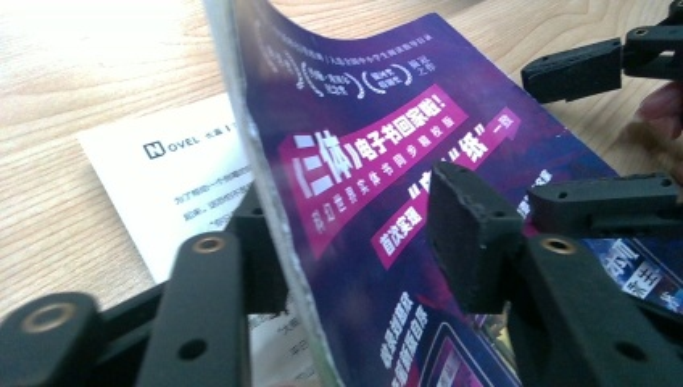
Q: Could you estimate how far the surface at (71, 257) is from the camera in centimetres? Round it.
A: 11 centimeters
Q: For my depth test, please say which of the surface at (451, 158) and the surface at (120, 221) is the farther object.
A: The surface at (451, 158)
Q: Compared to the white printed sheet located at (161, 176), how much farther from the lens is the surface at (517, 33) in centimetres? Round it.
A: 9 centimeters
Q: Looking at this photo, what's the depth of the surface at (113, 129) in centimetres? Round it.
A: 14 centimeters
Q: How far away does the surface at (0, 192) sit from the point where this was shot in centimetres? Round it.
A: 12 centimeters
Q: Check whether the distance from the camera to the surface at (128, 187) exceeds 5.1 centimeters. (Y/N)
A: Y
